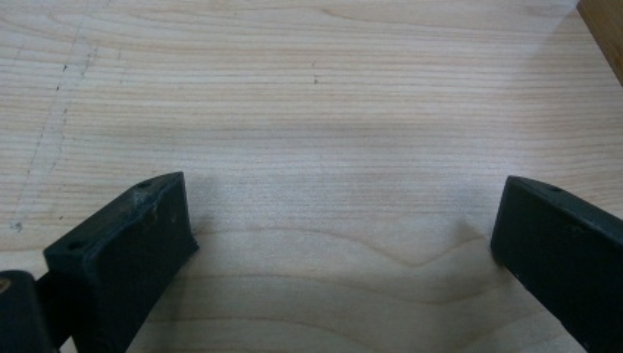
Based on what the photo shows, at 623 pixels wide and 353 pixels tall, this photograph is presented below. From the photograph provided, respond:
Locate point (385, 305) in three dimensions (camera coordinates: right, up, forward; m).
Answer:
(0.022, -0.039, 0.096)

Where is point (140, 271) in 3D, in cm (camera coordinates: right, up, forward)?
(-3.5, -1.9, 6.5)

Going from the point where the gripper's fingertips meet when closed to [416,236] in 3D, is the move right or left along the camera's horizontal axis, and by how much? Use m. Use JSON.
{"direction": "right", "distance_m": 0.025}

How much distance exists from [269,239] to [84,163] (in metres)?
0.073

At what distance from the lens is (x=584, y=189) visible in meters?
0.106

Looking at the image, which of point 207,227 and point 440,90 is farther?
point 440,90

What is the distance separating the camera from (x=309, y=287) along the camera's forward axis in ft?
0.320

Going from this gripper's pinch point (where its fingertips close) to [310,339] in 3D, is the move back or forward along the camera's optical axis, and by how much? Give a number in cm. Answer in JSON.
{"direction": "back", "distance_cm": 2.1}

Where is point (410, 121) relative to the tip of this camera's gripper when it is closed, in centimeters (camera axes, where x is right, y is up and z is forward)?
(2.8, 2.9, 0.9)

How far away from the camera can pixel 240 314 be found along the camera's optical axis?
0.310ft

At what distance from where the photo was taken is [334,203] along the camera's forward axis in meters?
0.108

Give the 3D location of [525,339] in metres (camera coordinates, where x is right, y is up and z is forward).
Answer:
(0.057, -0.043, 0.084)

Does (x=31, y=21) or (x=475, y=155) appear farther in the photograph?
(x=31, y=21)

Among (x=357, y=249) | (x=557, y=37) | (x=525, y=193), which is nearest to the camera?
(x=525, y=193)

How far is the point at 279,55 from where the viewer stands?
0.132m

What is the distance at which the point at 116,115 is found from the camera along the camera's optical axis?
12.1 cm

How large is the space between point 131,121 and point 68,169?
0.089 ft

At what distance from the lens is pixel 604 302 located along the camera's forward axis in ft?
0.205

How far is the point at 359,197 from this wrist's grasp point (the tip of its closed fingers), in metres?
0.008

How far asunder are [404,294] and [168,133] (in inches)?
3.91

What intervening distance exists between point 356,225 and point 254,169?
40mm

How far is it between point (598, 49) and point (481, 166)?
0.091 meters

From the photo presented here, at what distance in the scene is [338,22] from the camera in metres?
0.140

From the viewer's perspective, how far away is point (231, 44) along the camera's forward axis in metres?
0.135

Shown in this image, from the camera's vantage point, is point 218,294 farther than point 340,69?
No

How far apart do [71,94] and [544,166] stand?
0.603ft

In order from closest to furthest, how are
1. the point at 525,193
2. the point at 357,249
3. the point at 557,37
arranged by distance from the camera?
the point at 525,193
the point at 357,249
the point at 557,37
